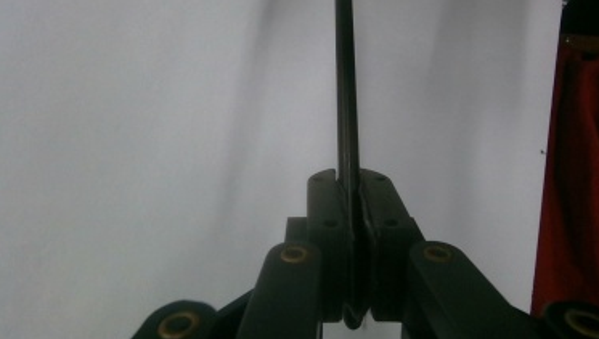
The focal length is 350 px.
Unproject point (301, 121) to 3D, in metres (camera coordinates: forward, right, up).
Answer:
(0.164, 0.001, 0.022)

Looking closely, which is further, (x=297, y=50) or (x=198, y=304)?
(x=297, y=50)

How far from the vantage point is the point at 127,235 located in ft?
0.463

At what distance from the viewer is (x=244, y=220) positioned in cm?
14.7

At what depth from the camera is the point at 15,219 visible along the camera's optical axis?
139mm

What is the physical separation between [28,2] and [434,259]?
0.679ft

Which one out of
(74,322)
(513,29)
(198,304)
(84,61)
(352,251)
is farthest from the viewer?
(513,29)

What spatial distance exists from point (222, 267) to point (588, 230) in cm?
21.3

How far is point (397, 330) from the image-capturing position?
0.454 feet

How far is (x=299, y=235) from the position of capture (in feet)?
0.278

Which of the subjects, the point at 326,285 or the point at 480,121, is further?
the point at 480,121

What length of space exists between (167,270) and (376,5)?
16.8 cm

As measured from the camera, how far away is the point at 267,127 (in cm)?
16.1

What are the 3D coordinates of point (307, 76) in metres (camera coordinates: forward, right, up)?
(0.172, 0.004, 0.046)

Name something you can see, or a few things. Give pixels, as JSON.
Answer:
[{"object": "rod", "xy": [346, 81]}]

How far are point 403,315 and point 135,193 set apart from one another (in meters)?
0.117

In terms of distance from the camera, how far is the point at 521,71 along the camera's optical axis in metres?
0.185

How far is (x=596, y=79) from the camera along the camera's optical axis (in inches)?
10.43
